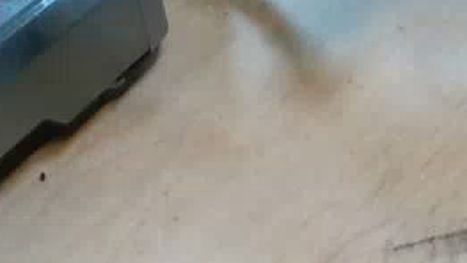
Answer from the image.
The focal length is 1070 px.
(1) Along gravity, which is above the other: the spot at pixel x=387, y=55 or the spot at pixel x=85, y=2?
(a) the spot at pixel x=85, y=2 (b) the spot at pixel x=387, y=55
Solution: (a)
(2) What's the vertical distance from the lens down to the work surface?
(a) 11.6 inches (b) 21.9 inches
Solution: (a)
